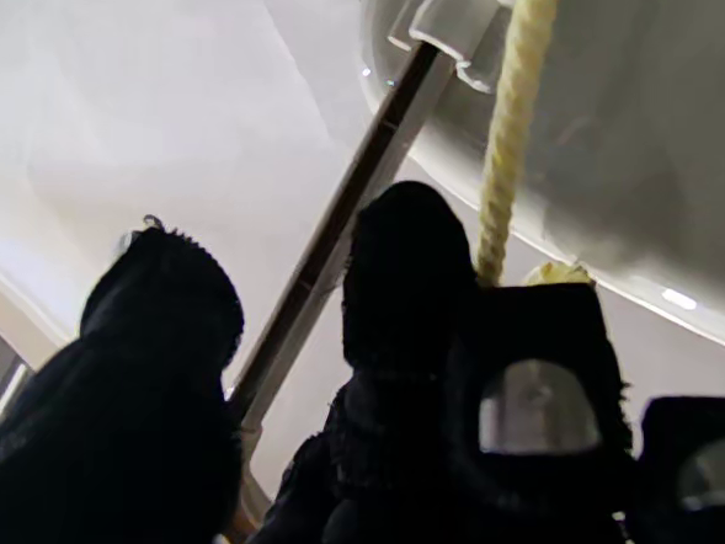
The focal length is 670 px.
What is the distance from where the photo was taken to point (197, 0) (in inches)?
18.95

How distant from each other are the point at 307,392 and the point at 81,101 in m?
0.276

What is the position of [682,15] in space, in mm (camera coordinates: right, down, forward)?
(69, -55, 137)

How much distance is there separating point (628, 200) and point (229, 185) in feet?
1.200

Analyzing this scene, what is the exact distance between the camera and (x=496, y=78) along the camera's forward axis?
5.61 inches

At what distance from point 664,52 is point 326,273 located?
8.9 cm

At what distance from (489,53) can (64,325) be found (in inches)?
18.17

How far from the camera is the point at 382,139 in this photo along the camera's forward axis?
146mm

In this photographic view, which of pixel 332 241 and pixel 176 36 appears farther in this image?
pixel 176 36

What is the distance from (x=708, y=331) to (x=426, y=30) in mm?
95

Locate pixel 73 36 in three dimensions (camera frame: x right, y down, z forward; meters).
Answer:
(-0.218, -0.179, 0.519)

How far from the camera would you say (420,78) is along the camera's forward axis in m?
0.143

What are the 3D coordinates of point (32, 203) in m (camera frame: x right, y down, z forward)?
(-0.247, -0.052, 0.526)

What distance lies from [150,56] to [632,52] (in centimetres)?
42.8

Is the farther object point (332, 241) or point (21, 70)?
point (21, 70)

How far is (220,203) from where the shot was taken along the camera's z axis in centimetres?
47.8

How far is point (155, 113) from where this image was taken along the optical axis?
19.48 inches

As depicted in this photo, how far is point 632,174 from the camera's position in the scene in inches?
5.67

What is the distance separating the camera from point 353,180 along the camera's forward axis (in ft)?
0.487

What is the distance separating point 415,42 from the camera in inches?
5.84
